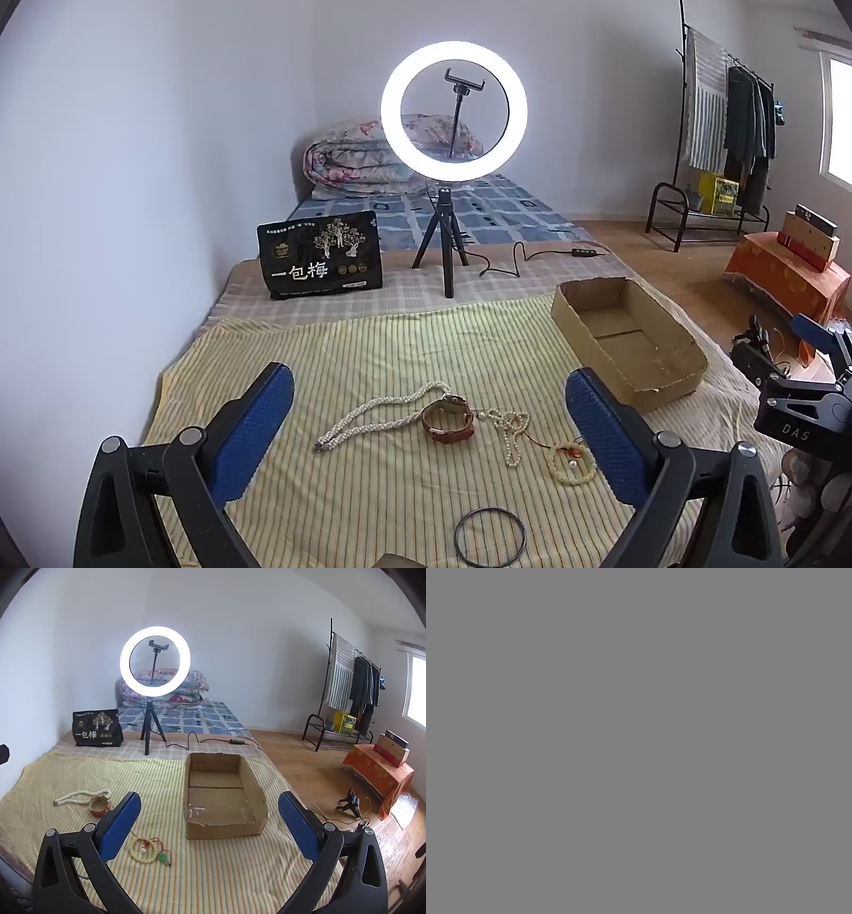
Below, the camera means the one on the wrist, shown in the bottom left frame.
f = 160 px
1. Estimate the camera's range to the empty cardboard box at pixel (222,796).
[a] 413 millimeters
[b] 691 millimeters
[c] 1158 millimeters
[a] 413 millimeters
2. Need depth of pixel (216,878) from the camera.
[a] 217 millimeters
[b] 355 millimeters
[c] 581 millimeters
[a] 217 millimeters
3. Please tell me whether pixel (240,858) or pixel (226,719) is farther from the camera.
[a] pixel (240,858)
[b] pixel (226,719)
[b] pixel (226,719)
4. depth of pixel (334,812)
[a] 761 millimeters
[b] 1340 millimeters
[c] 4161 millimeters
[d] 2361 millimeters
[a] 761 millimeters
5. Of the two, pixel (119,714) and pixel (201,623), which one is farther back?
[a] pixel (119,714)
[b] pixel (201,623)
[b] pixel (201,623)
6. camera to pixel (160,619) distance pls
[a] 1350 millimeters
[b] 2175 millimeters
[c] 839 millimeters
[a] 1350 millimeters
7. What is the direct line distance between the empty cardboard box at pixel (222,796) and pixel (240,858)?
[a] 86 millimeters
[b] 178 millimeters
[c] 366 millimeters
[b] 178 millimeters
